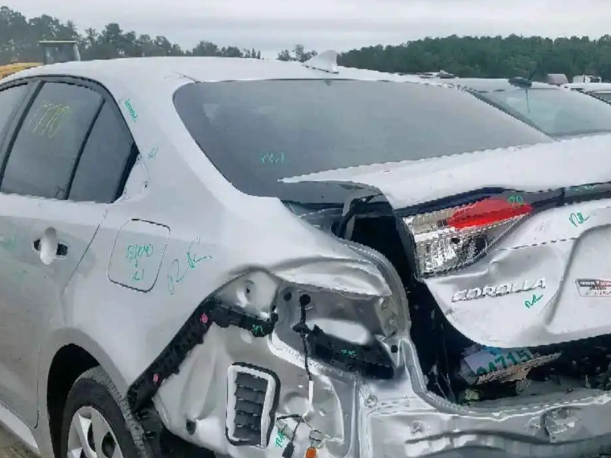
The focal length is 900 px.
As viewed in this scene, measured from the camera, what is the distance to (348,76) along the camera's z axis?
3513 mm

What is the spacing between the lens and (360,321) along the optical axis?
217 centimetres

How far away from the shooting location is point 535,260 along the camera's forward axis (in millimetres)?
2199

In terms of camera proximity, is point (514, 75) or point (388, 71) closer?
point (388, 71)

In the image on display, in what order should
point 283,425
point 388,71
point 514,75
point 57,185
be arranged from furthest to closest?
point 514,75, point 388,71, point 57,185, point 283,425

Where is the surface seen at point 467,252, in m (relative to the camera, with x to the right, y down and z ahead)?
(0.39, 0.06, 2.19)

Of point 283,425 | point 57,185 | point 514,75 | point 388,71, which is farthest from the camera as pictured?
point 514,75

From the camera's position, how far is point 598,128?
7737mm

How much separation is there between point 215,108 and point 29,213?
32.6 inches

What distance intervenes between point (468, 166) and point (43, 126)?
1870mm

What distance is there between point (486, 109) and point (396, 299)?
1611mm

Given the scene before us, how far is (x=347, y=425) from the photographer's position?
2.08 m

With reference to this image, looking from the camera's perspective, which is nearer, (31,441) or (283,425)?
(283,425)

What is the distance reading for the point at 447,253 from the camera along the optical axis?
2.17 meters

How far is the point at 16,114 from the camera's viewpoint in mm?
3699

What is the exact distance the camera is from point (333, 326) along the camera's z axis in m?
2.16

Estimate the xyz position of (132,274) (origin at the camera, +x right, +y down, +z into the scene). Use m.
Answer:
(-0.49, 0.13, 2.56)

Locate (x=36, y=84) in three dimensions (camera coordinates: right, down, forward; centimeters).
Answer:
(-107, -57, 366)

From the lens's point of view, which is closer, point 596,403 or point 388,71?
point 596,403

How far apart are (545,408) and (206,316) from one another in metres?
0.89

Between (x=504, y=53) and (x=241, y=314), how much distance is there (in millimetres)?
18898

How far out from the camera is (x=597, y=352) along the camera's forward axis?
2615mm

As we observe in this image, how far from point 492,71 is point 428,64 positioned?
7769 millimetres
